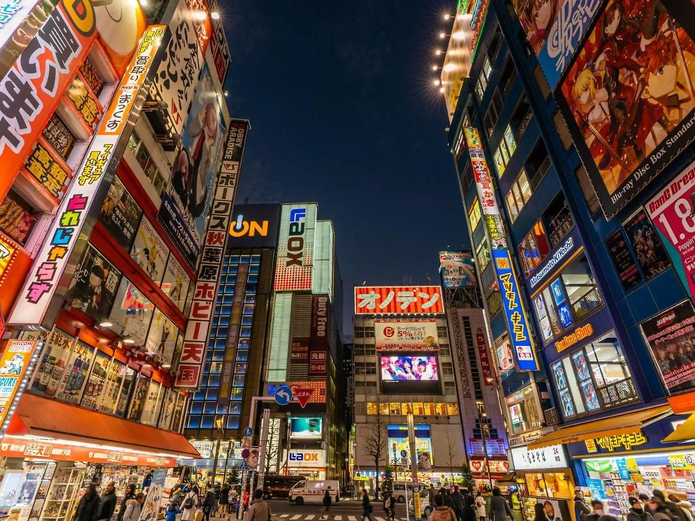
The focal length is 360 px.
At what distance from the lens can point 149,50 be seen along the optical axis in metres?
15.0

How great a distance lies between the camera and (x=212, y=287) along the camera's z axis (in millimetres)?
21906

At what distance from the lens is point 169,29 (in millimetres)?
17250

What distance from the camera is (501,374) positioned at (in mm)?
25547

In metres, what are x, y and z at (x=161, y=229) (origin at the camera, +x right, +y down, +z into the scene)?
(-9.50, -1.59, 18.23)

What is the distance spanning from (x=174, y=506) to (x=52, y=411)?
6222mm

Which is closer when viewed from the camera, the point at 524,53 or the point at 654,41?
the point at 654,41

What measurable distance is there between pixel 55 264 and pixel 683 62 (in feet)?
60.7

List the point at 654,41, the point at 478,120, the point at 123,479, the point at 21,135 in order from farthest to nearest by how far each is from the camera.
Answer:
the point at 478,120, the point at 123,479, the point at 654,41, the point at 21,135

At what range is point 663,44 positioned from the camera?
1092 cm

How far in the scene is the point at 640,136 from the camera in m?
11.9

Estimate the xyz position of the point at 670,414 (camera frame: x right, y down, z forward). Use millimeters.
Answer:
(9860, 4705, 10859)

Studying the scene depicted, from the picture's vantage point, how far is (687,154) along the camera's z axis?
10953 millimetres

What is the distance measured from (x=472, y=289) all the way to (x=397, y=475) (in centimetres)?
3828

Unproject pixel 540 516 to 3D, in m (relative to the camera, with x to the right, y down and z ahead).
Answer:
(6.37, 8.43, 11.74)

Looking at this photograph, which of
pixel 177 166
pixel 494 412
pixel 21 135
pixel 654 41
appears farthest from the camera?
pixel 494 412

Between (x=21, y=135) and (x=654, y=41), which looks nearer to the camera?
(x=21, y=135)

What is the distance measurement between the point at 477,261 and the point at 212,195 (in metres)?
21.3

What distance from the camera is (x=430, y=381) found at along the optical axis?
63938 mm

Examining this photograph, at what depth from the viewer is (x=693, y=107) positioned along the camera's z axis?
9953 mm

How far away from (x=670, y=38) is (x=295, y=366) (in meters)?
63.7

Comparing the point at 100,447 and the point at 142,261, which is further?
the point at 142,261

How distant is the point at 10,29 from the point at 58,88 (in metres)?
1.88
